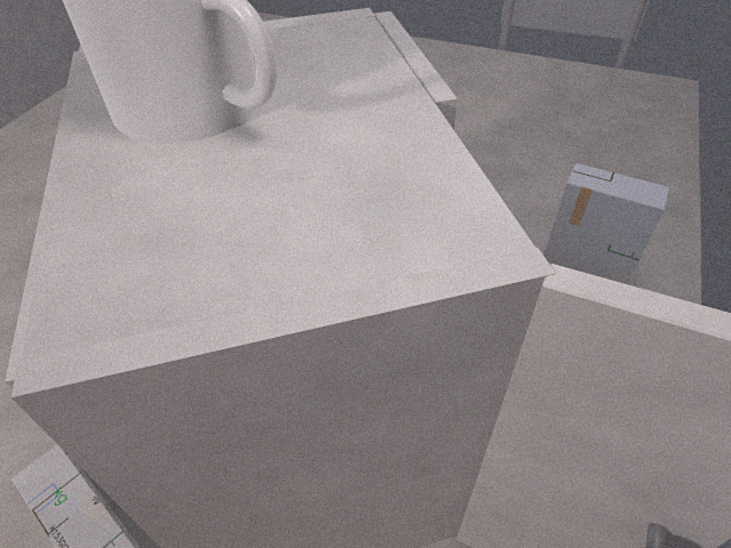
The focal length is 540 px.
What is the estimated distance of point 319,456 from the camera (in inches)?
11.00

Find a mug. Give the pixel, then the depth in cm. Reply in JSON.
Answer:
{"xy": [176, 64], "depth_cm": 25.7}

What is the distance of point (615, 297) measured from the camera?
0.687ft

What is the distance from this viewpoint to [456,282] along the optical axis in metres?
0.215

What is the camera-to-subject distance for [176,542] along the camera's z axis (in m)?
0.311

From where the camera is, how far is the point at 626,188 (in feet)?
1.653

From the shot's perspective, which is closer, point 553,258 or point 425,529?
point 425,529

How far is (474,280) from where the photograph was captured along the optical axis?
0.709 feet

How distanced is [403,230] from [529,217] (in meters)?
0.541

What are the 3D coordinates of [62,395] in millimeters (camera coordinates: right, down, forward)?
(-107, 43, 190)

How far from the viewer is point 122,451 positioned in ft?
0.743

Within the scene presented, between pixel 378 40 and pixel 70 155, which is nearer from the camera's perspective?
pixel 70 155

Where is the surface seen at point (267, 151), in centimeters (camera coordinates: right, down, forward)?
(-5.1, -6.4, 28.0)

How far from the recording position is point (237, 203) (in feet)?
0.826

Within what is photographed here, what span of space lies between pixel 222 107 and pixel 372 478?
0.228 metres

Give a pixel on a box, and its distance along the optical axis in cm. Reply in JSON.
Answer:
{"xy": [604, 223], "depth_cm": 52.2}

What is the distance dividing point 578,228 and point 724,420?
33.9cm

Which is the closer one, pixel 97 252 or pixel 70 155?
pixel 97 252

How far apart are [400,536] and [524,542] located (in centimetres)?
9.3
